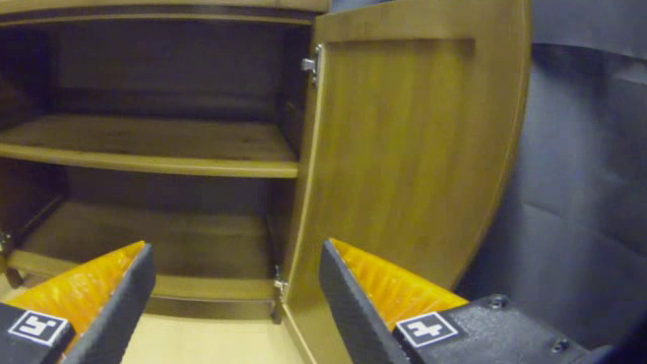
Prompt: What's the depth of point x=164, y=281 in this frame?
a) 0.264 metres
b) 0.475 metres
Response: b

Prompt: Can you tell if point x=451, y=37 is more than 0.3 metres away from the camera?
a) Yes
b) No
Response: b

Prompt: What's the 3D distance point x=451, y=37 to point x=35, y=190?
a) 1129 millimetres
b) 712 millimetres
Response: b

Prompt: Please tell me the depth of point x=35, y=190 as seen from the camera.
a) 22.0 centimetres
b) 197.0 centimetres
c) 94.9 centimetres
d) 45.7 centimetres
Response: d

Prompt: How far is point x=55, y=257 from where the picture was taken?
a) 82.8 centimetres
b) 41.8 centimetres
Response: b

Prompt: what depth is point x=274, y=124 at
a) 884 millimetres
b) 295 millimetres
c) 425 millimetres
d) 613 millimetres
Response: d

